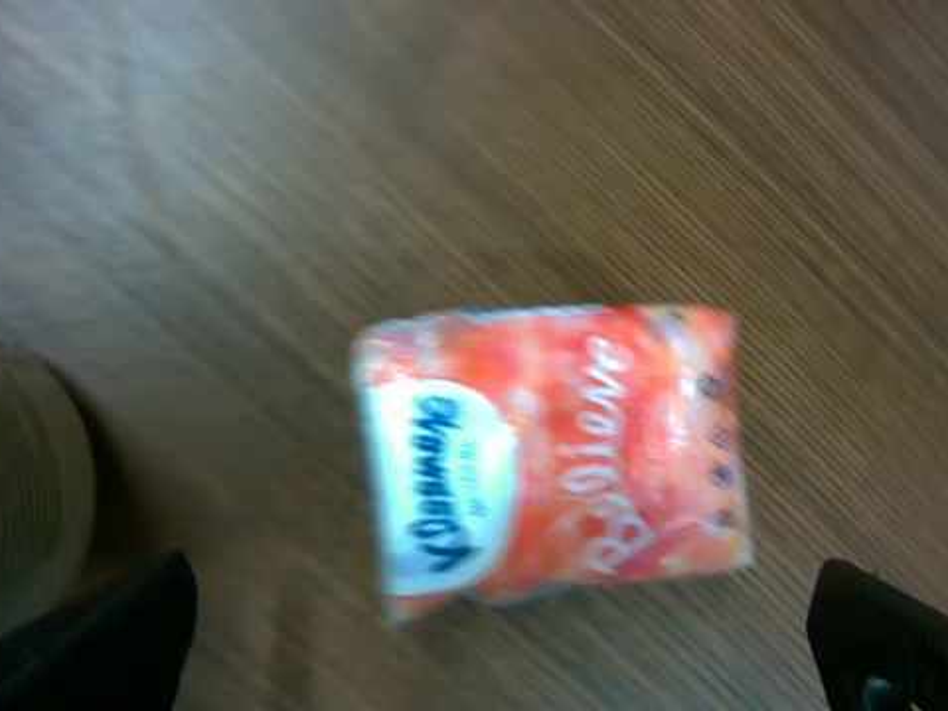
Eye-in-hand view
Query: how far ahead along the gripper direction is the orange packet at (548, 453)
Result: 1.0 inches
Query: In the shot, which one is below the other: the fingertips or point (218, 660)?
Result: point (218, 660)
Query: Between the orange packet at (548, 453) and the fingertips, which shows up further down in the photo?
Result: the fingertips
